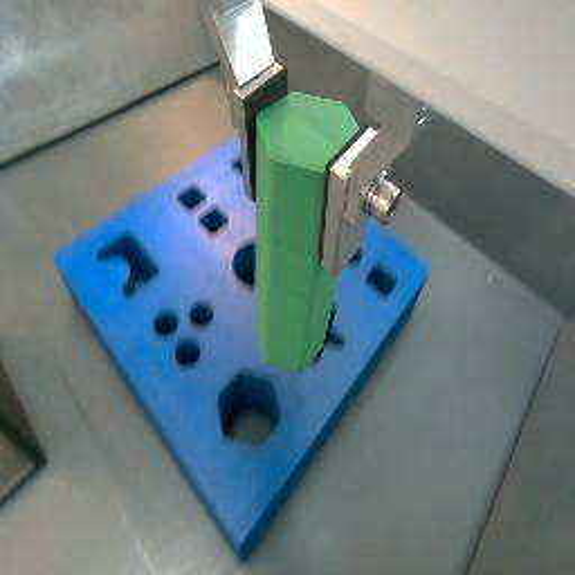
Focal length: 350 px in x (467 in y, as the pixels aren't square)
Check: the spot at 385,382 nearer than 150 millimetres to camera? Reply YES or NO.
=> NO.
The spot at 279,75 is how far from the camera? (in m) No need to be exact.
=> The camera is 0.13 metres from the spot at 279,75.
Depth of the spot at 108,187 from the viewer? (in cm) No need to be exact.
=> Close to 41 centimetres.
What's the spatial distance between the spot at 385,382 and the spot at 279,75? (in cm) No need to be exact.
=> Just about 24 centimetres.
